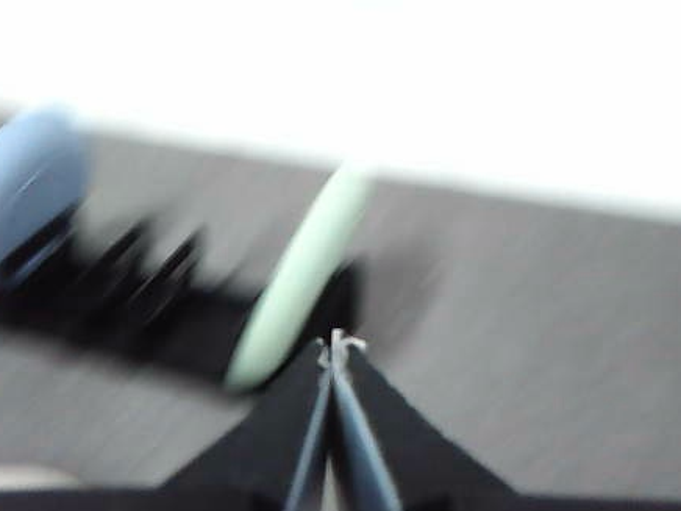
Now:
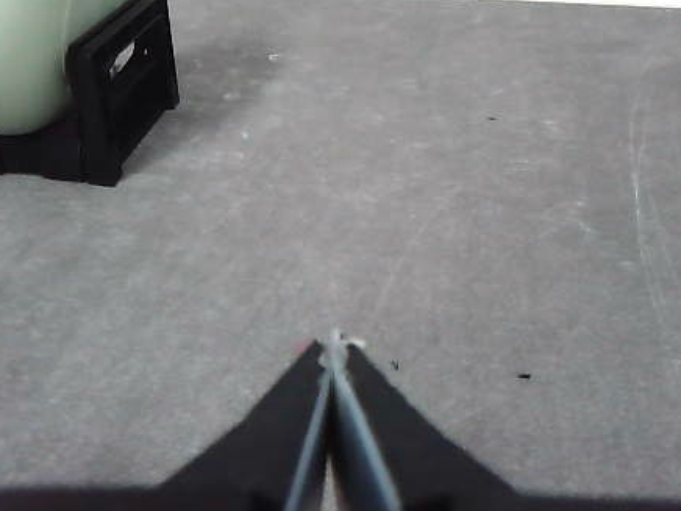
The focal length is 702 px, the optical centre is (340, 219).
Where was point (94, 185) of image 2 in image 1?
hidden
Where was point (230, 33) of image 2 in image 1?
[398, 240]
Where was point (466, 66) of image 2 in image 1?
[591, 300]
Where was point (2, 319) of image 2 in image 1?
out of view
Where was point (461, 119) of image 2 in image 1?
[580, 370]
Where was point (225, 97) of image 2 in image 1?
[393, 322]
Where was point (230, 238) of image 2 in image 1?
hidden
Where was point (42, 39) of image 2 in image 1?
[283, 341]
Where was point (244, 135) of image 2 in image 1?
[407, 370]
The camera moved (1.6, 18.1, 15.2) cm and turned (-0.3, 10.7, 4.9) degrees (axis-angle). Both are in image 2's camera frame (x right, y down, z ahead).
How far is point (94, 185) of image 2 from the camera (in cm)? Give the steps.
Same point in image 1: hidden, so can't triangulate
Depth ≈ 39.8 cm
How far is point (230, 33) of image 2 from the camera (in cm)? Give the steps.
Same point in image 1: (398, 240)
Lens distortion: small
With the camera's turn undone = (398, 240) rotated by (0.3, -10.7, -4.9) degrees = (268, 237)
Parallax in y = 237 - 33 = 204 px
Pixels from centre = 237 - 219 = 18 px
Depth = (focal length * move down - pixels from centre * move ahead) / parallax = (702 * 18.1 - 18 * 15.2) / 204 = (12706.2 - 273.6) / 204 = 12432.6 / 204 = 60.9 cm
